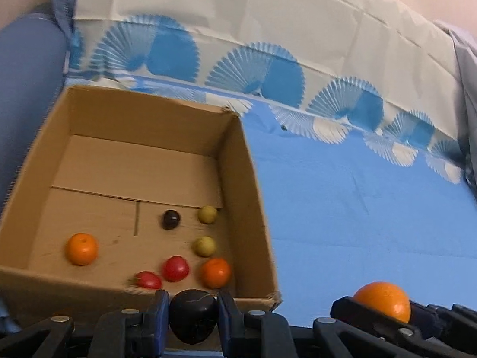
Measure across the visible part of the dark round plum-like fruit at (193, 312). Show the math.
Real size ≈ 2.5 cm
Endpoints: (193, 289), (193, 344)
Size in the image = 344 - 289 = 55 px
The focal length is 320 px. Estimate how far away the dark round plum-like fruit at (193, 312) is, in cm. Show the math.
Distance from the camera = focal length * real size / size in the image = 320 * 2.5 / 55 = 14.5 cm
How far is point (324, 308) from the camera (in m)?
0.444
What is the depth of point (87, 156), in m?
0.493
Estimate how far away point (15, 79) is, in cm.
41.8
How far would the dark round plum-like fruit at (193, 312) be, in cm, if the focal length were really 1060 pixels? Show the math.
Distance from the camera = focal length * real size / size in the image = 1060 * 2.5 / 55 = 48.2 cm
